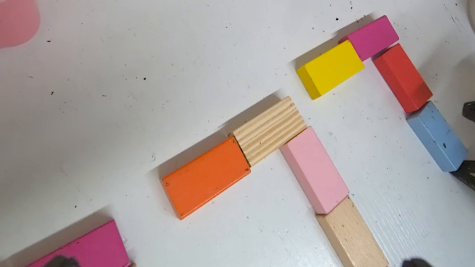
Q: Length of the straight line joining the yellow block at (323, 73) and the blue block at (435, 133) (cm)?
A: About 13.0 cm.
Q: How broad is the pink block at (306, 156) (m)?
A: About 0.032 m.
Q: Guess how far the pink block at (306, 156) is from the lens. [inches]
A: About 10.4 in.
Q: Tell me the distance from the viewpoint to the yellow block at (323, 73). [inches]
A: About 11.6 in.
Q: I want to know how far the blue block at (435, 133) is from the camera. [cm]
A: About 32.1 cm.
